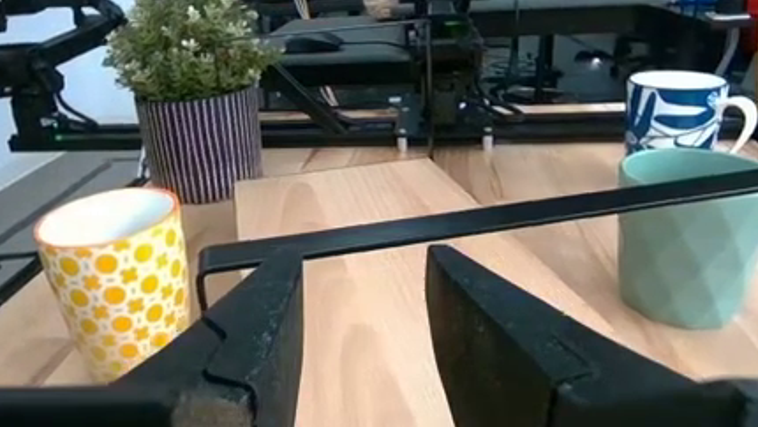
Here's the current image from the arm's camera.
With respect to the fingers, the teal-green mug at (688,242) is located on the right.
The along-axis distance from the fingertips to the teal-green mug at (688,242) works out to 21.4 centimeters.
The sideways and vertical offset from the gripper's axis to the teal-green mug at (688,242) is 21.5 centimeters right and 10.7 centimeters down.
